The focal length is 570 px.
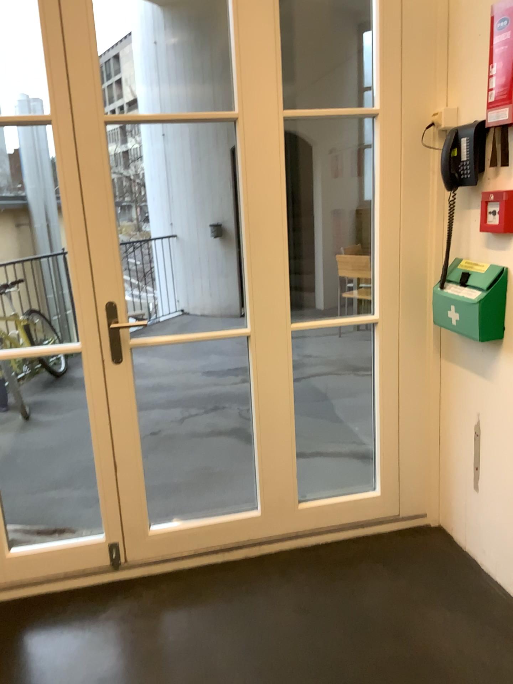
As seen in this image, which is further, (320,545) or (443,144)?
(320,545)

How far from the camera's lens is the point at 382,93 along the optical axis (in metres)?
2.10

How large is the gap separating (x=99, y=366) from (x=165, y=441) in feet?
5.12

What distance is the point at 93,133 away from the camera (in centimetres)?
192

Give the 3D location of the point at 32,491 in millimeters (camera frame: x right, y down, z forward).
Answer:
(-1137, 800, 2908)

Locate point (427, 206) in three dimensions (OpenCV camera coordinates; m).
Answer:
(0.67, -0.50, 2.21)

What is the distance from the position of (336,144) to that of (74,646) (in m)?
2.79

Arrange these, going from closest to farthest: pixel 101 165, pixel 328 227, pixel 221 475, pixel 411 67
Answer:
pixel 101 165 → pixel 411 67 → pixel 221 475 → pixel 328 227

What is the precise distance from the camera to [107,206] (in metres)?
1.98

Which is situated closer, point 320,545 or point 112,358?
point 112,358

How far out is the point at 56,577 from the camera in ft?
7.32

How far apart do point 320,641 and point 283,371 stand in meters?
0.94

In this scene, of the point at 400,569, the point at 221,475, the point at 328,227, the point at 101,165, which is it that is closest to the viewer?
the point at 101,165

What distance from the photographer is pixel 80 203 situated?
76.2 inches

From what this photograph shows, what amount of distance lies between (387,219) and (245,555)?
1.47 metres

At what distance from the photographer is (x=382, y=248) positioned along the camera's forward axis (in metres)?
2.22

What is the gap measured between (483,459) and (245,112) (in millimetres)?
1512

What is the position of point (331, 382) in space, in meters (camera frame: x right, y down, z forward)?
(0.49, 0.31, 3.71)

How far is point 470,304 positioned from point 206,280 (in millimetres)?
2893

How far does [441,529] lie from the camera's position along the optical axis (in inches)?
97.6

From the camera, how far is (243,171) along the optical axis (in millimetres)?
2082

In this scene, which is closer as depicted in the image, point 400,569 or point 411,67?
point 411,67

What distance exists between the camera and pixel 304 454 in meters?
3.27
